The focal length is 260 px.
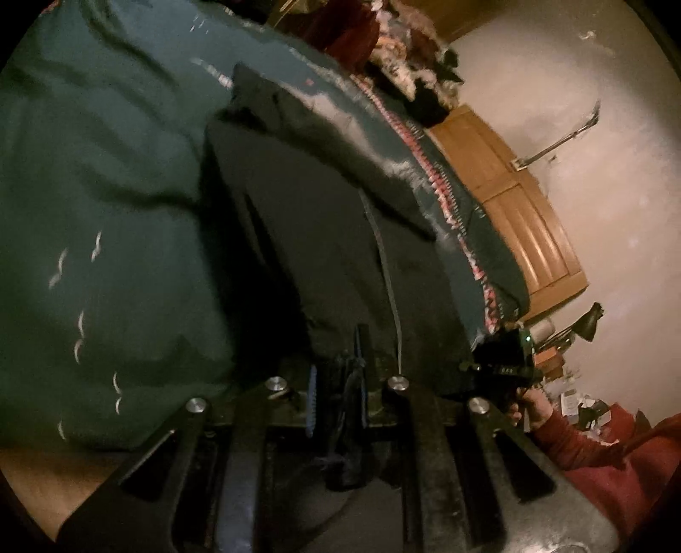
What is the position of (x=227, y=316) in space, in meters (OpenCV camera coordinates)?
(-0.065, 0.025, 0.141)

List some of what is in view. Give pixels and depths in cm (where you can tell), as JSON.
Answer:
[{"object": "wooden panel", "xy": [510, 199], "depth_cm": 113.4}, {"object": "dark teal bedspread", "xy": [107, 169]}, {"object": "large black garment", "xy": [318, 234]}]

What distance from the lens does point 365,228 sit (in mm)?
324

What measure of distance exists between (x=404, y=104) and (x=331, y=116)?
1.139m

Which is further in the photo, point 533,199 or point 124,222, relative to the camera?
point 533,199

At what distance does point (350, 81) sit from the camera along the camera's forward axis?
0.921m

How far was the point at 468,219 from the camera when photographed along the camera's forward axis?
2.906ft

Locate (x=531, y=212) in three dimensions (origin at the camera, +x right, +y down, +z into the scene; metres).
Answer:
(1.006, -0.322, 1.064)

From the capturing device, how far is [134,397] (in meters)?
0.083

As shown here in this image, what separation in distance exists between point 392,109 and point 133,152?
1.341m

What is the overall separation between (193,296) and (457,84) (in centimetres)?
198.8

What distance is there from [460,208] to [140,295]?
100.2cm

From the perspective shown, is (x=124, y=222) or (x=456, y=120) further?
(x=456, y=120)

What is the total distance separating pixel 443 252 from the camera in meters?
0.603

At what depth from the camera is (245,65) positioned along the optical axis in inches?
12.30

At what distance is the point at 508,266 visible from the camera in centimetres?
86.4

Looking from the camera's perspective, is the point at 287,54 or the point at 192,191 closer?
the point at 192,191

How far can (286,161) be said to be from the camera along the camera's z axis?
0.258 meters
